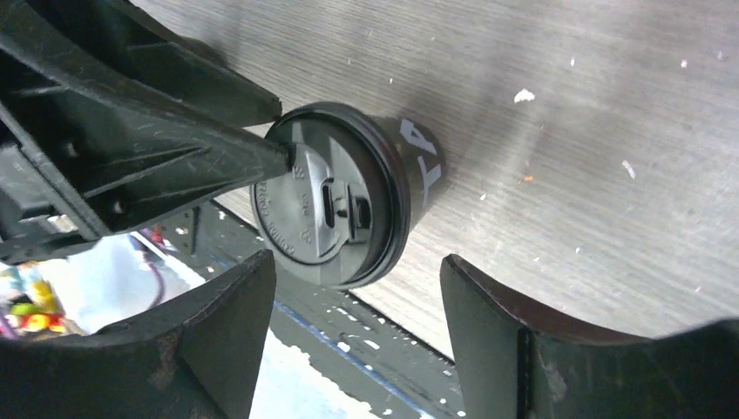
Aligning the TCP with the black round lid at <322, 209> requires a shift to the left.
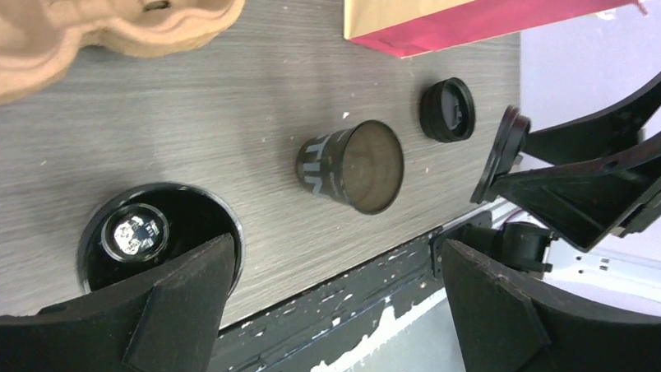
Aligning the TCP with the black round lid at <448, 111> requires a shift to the right.
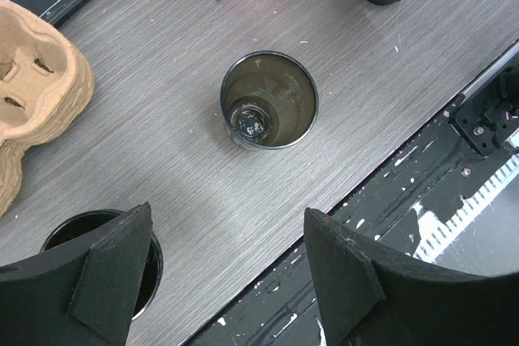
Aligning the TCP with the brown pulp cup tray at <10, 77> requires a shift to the left.
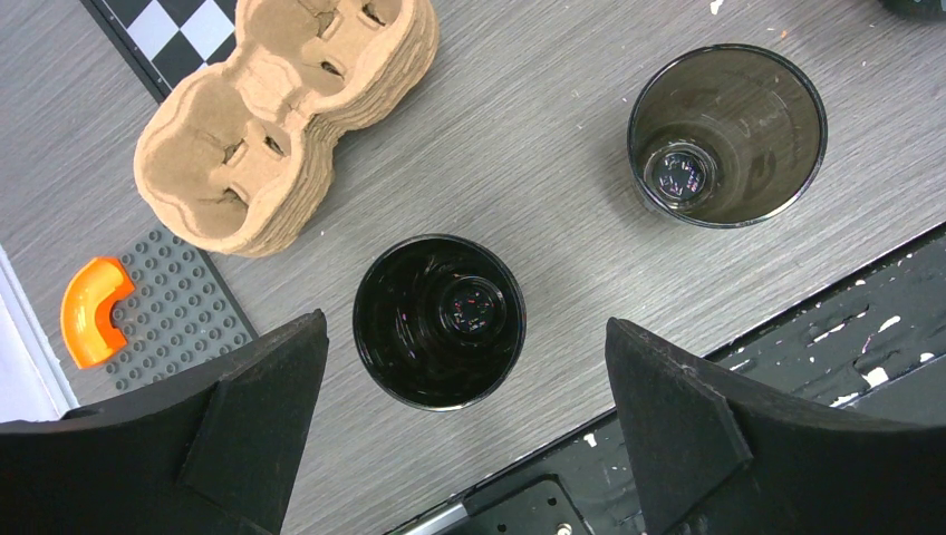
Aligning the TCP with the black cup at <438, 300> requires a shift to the left.
